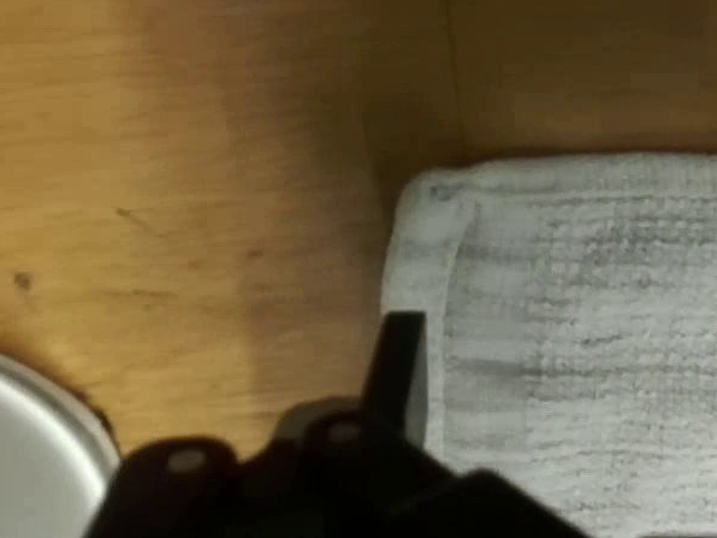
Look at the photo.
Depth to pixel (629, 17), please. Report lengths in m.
Close to 0.172m.
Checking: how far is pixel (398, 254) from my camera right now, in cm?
Looks like 19.1cm.
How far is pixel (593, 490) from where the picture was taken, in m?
I'd say 0.216m.
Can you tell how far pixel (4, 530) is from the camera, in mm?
186mm from the camera.
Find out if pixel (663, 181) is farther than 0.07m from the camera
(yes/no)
yes
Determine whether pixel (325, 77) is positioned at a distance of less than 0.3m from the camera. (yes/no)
yes
